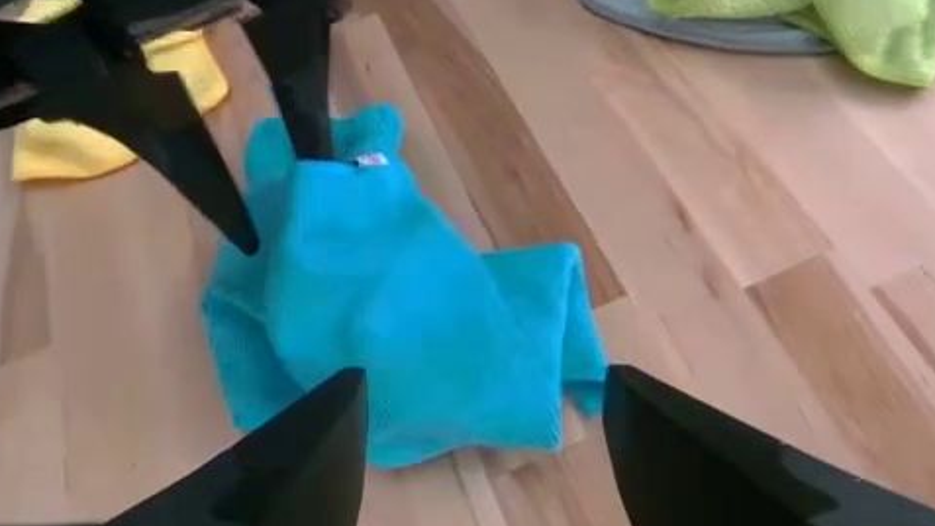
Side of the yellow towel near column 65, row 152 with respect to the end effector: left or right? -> For the yellow towel near column 65, row 152, it's left.
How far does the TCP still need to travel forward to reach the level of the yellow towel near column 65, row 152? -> Something like 27.8 cm.
